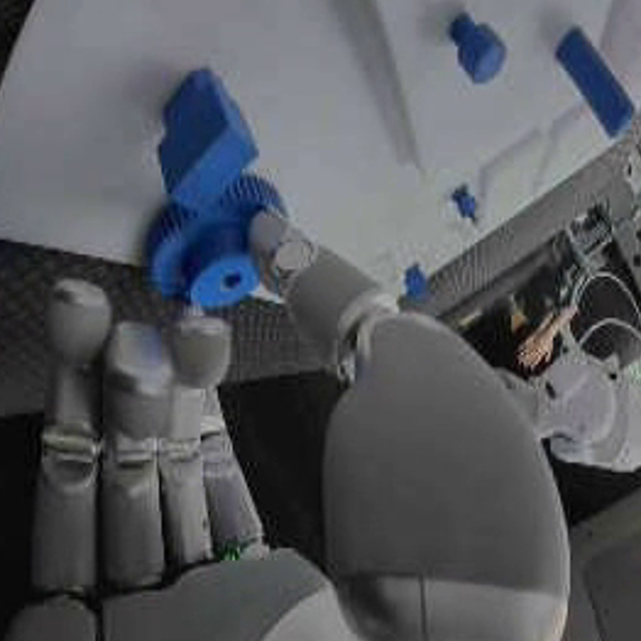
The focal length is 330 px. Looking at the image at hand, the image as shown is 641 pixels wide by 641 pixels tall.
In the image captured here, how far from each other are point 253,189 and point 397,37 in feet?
0.211

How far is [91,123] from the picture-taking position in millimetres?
70

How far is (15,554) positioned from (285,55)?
27.3 cm

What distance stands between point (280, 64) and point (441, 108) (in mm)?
68

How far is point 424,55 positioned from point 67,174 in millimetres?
112

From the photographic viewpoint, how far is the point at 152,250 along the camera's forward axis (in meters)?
0.112

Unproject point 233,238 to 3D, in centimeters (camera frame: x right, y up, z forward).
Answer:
(-3.1, 2.5, 11.8)

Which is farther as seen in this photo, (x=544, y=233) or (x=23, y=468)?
(x=544, y=233)

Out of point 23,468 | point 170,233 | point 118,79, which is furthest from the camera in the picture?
point 23,468

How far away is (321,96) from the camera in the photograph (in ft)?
0.343

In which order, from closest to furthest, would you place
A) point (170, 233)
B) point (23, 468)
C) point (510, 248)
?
point (170, 233)
point (23, 468)
point (510, 248)

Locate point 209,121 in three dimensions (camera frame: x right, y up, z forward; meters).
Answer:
(-0.024, 0.037, 0.068)

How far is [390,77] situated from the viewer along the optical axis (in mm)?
107

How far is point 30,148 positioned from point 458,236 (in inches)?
12.81

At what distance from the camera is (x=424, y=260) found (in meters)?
0.325

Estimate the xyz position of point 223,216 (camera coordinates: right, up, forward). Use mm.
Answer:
(-34, 31, 115)

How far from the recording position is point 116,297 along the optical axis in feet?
0.458

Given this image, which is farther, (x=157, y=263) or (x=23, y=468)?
(x=23, y=468)

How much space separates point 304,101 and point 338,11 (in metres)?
0.028

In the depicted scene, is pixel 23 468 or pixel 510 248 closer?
pixel 23 468

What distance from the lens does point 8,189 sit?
6.7 cm

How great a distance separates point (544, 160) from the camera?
23.2 cm

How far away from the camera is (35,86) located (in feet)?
0.171
